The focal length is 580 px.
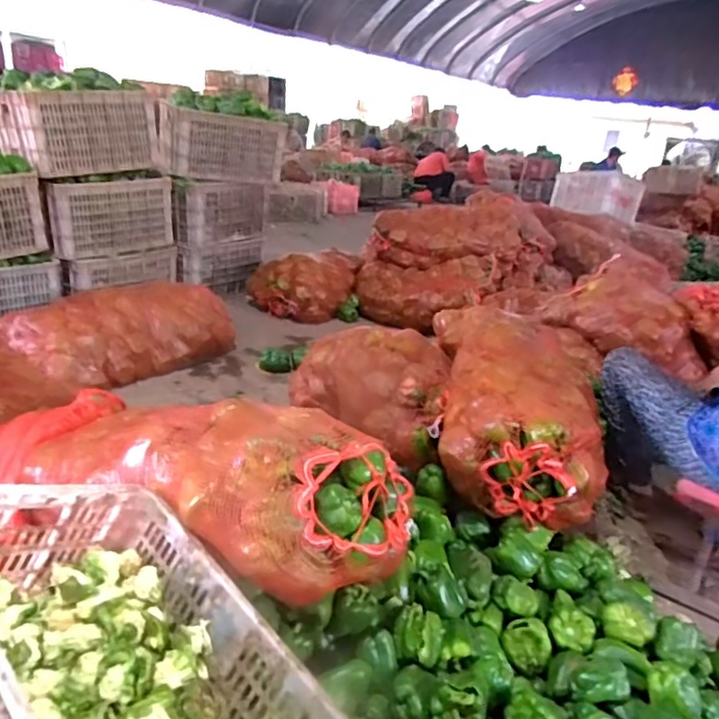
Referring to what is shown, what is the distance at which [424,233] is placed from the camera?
2.262 metres

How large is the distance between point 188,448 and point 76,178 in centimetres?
155.1

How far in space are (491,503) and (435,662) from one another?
13.87 inches

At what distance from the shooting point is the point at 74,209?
2.089m

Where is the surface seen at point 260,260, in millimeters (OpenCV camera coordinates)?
(-443, -443, 2601)

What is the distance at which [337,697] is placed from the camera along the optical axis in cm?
86.3

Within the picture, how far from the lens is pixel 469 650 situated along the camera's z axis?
100.4 centimetres

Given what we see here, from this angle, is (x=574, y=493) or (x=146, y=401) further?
(x=146, y=401)

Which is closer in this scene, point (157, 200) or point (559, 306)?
point (559, 306)

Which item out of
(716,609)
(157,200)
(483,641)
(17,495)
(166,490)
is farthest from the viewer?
(157,200)

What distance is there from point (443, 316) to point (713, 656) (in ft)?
3.164

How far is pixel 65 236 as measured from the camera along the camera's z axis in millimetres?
2109

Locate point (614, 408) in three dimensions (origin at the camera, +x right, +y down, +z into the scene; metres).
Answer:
(0.604, 0.116, 1.372)

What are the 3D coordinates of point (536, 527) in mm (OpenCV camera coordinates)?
(365, 346, 1194)

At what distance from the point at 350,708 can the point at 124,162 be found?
1984 millimetres

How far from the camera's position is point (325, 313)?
236.5 centimetres

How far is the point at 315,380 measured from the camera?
174.7cm

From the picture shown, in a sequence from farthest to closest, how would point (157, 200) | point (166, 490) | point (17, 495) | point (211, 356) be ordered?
point (157, 200)
point (211, 356)
point (166, 490)
point (17, 495)

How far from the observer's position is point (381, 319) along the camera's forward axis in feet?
7.736

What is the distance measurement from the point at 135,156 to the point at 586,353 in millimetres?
1739

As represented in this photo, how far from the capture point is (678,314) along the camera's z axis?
1581 mm

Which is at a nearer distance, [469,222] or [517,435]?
[517,435]

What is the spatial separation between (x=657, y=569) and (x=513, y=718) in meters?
0.576
